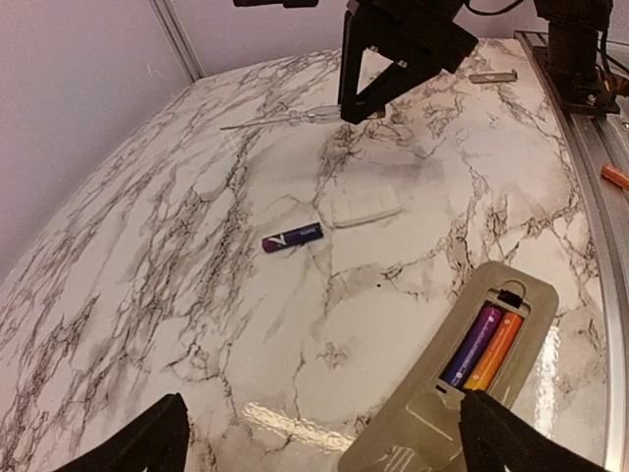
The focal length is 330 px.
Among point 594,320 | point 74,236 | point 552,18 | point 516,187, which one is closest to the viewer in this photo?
point 594,320

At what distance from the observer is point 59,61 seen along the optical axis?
0.432m

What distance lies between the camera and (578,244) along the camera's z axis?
164 mm

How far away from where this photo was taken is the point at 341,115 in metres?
0.231

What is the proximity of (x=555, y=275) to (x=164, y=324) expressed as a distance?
0.846 feet

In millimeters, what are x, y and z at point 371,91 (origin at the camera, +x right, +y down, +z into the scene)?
(37, -110, 224)

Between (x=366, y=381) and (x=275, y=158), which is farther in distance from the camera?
(x=275, y=158)

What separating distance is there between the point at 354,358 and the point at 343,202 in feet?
0.399

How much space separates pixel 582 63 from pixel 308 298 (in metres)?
0.384

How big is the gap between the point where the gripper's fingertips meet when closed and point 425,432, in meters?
0.049

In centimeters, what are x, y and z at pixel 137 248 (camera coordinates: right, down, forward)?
(-18.1, 0.5, 29.4)

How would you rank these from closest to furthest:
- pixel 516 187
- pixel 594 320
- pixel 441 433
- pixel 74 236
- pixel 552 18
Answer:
pixel 441 433 → pixel 594 320 → pixel 516 187 → pixel 552 18 → pixel 74 236

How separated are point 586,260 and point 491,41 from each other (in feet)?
1.430

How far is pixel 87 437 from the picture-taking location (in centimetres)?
16.6

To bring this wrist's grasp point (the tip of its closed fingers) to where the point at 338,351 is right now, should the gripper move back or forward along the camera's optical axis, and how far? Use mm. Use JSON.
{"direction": "forward", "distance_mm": 78}

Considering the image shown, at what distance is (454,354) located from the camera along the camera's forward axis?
0.131 metres

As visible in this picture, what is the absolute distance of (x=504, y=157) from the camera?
0.762 feet

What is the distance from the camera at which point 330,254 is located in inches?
8.60

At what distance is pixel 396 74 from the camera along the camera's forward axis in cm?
20.0

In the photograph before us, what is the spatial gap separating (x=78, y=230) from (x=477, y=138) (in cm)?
48.8

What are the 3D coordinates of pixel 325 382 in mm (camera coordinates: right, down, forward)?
(3, 71, 161)

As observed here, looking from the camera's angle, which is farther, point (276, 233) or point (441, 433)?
point (276, 233)

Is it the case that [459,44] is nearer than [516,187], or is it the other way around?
[459,44]

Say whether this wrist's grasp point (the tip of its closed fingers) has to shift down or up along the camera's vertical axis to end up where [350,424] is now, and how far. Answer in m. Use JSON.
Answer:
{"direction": "down", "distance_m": 0.033}

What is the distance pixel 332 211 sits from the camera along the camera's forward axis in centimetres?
24.4

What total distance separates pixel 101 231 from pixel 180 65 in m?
0.559

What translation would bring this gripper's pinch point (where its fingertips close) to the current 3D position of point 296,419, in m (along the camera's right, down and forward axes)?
(-0.013, 0.035, 0.058)
